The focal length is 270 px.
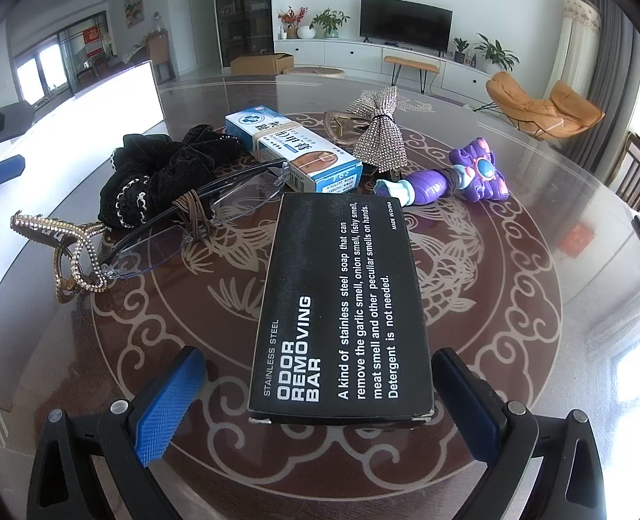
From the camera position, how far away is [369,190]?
0.187 meters

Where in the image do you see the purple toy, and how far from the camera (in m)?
[455, 180], 0.165 m

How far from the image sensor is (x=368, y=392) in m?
0.072

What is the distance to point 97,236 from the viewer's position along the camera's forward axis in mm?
161

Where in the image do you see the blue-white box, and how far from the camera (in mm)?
[294, 152], 175 mm

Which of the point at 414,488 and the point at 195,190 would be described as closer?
the point at 414,488

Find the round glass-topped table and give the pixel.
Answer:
(507,322)

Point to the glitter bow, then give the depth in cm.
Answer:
(379,130), 16.5 cm

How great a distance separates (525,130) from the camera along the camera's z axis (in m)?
1.160

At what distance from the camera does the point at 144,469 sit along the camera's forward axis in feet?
0.125

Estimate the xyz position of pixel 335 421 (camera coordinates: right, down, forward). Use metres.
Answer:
(0.005, 0.048, 0.070)

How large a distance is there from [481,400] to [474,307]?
0.074 metres

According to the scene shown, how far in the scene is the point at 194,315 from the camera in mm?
124

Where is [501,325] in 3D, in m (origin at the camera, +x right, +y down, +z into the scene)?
(0.101, 0.035, 0.120)

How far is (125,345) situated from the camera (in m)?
0.110

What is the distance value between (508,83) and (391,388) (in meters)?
2.180

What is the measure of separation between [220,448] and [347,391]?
64 mm

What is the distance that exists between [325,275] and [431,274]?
7.4 centimetres

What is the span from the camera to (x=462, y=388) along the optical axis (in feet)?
0.249

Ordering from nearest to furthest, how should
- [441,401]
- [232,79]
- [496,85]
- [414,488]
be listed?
[414,488] < [441,401] < [232,79] < [496,85]

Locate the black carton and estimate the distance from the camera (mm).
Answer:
(337,304), 91 mm

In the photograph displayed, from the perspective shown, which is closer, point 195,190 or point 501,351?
point 501,351
